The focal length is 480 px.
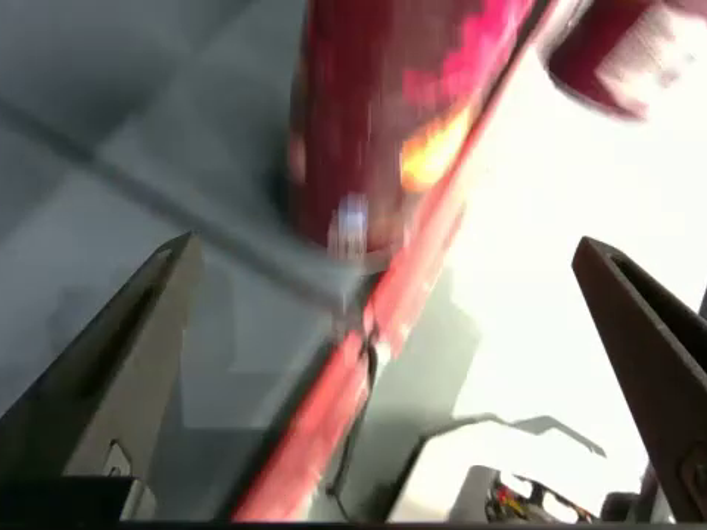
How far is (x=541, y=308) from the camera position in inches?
50.90

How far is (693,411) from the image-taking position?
3.37 inches

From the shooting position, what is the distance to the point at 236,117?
0.820 ft

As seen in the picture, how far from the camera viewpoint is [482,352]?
47.45 inches

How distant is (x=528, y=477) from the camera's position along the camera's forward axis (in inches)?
36.00

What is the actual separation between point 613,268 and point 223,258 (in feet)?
0.518

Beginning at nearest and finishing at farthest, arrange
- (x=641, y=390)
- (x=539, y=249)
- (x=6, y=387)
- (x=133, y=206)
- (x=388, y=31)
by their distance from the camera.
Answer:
(x=641, y=390) < (x=388, y=31) < (x=6, y=387) < (x=133, y=206) < (x=539, y=249)

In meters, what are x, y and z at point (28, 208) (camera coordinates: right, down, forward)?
(-0.143, -0.025, 0.215)

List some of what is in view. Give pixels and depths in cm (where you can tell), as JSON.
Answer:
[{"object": "tilted can", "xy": [620, 53]}, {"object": "upright can", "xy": [370, 119], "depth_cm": 15.3}]

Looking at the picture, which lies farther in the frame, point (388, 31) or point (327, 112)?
point (327, 112)

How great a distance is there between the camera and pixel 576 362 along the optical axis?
1.244m

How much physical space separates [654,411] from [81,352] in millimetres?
108

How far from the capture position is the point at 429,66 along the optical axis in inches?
5.41

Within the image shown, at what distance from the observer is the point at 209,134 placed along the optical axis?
24.3 centimetres

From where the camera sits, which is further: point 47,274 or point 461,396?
point 461,396

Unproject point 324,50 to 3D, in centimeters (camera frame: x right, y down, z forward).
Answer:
(-0.8, -6.2, 14.2)

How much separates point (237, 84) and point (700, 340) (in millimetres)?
236

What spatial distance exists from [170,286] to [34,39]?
0.230 meters
